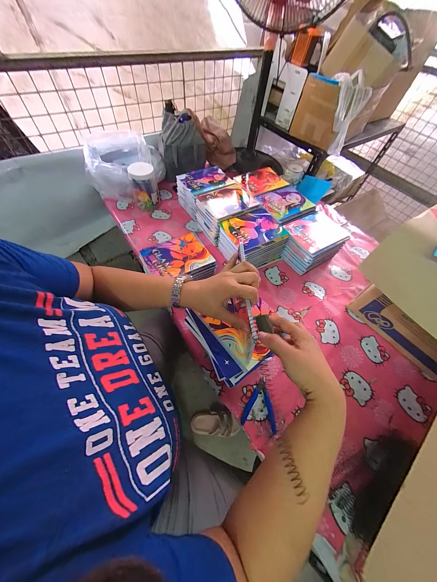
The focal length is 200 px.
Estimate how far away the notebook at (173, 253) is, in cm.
65.3
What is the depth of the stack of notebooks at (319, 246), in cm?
76.4
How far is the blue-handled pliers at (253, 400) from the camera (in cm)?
51.4
